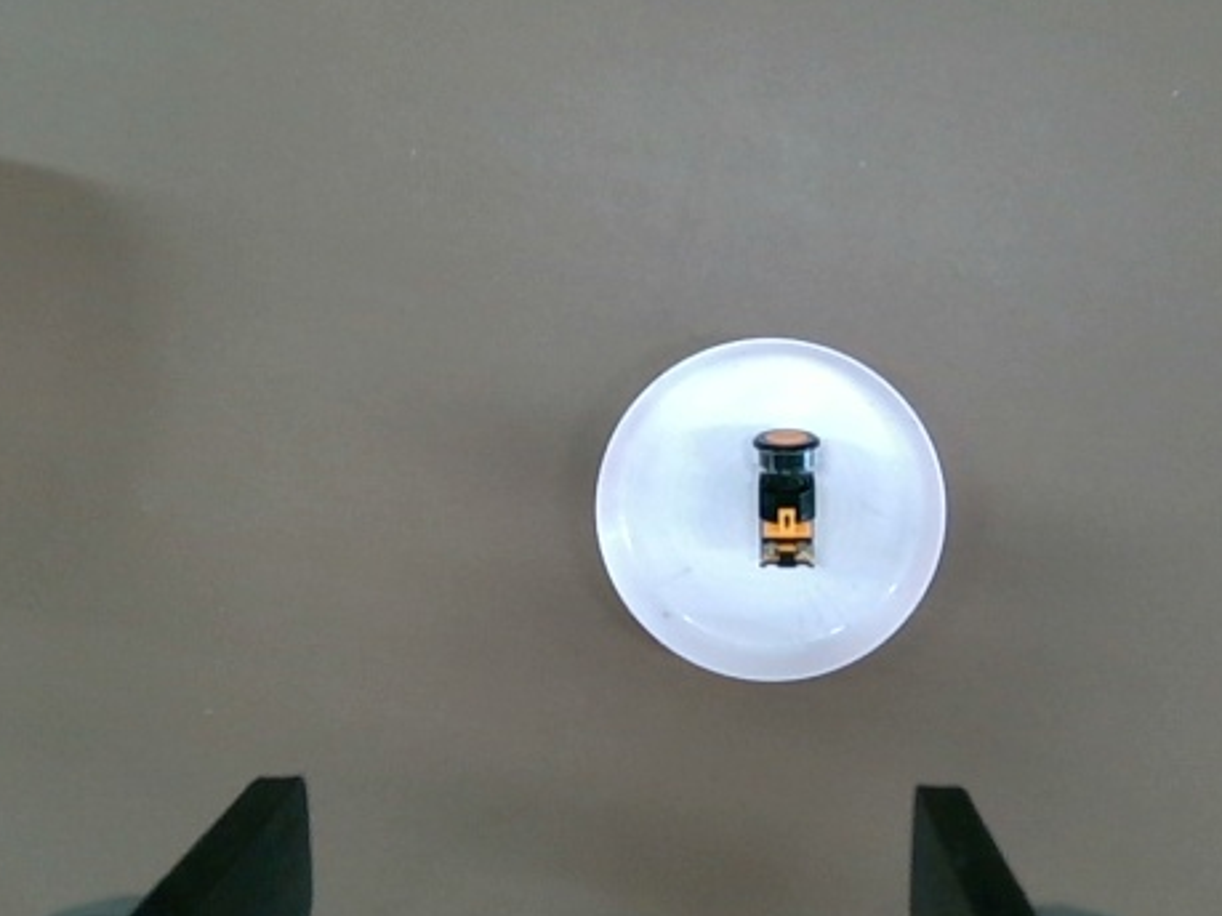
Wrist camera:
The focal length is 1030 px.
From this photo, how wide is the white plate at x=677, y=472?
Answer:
18.4 cm
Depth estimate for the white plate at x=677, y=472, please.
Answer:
56.4 cm
